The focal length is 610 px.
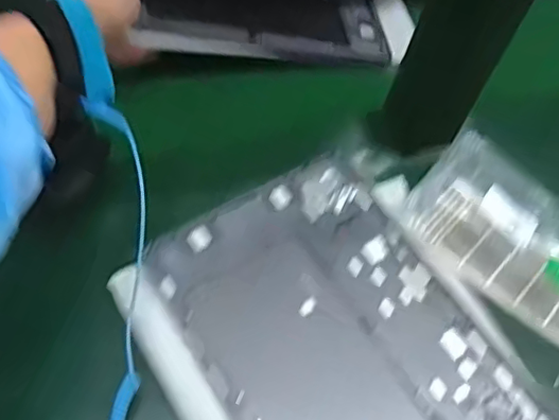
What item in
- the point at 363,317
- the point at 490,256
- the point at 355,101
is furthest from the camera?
the point at 355,101

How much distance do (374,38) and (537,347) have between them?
0.970 feet

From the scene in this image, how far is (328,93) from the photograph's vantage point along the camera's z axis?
501 millimetres

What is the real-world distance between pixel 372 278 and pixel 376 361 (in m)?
0.056

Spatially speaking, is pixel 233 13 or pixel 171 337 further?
pixel 233 13

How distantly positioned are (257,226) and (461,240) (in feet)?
0.482

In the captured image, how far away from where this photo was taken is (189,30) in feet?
1.615

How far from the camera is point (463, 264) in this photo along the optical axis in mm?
447

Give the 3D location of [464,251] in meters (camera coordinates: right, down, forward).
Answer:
(0.129, 0.030, 0.449)

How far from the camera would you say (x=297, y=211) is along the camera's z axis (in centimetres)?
43.7

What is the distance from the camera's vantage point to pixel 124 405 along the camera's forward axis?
1.134ft

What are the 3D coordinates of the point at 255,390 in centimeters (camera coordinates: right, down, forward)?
(-1.5, 11.0, 36.9)

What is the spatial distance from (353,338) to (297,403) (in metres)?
0.057

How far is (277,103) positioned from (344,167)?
0.082m

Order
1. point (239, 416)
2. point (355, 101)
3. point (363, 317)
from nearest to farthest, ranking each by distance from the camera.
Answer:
point (239, 416) → point (363, 317) → point (355, 101)

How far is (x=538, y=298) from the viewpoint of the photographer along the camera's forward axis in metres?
0.433

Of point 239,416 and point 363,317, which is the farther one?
point 363,317

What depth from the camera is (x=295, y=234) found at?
42.8 centimetres

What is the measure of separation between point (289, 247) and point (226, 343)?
0.267 ft

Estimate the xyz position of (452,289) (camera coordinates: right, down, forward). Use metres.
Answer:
(0.114, 0.053, 0.423)

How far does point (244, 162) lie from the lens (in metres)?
0.473

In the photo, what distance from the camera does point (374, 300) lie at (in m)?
0.414

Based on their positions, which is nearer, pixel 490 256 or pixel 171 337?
pixel 171 337
